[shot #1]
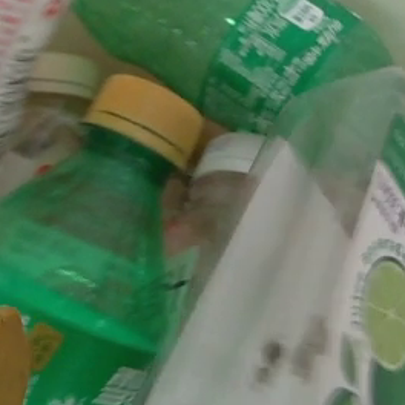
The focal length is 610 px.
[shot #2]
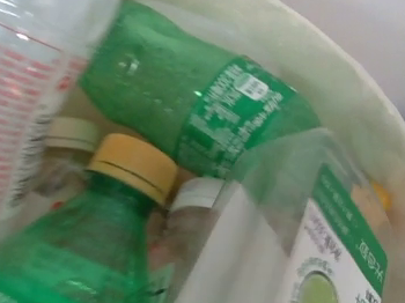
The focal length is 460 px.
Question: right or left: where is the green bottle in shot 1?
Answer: Left.

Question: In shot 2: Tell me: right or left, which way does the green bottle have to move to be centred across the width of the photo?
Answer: Right.

